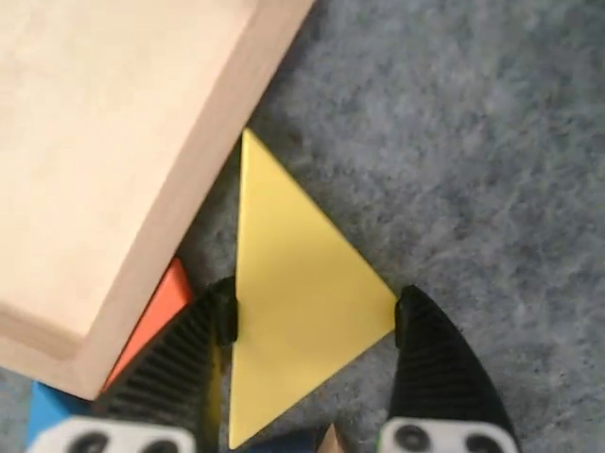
At what distance from the camera does the tray wall near (204, 180) appear (millimeters)?
The depth is 110 mm.
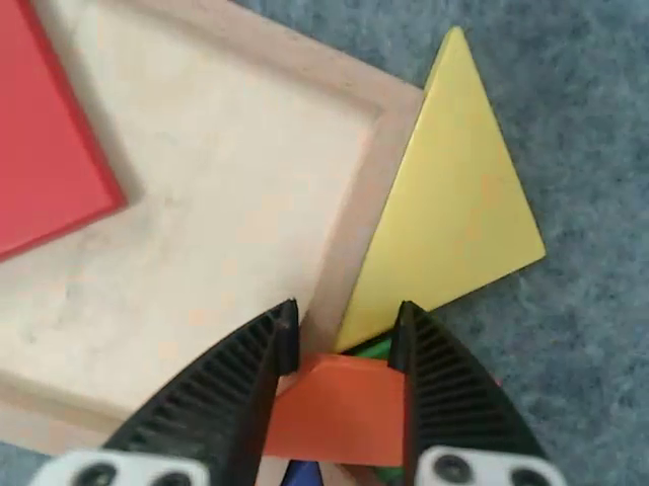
At what distance from the camera does the yellow triangle near (461, 203) appear (millimeters)?
The depth is 134 mm.
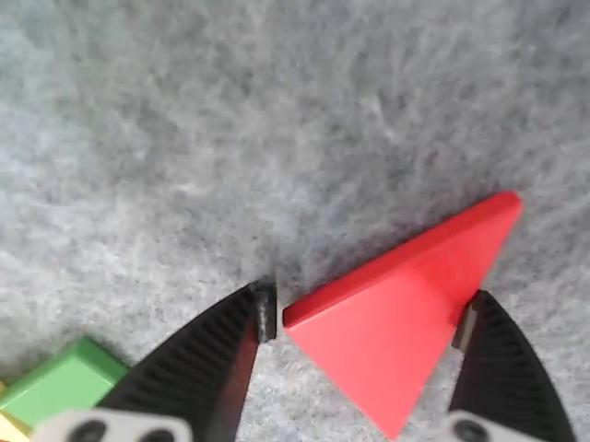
At what distance from the camera does the red triangle near (406, 323) appear (millimeters)?
The depth is 115 mm.
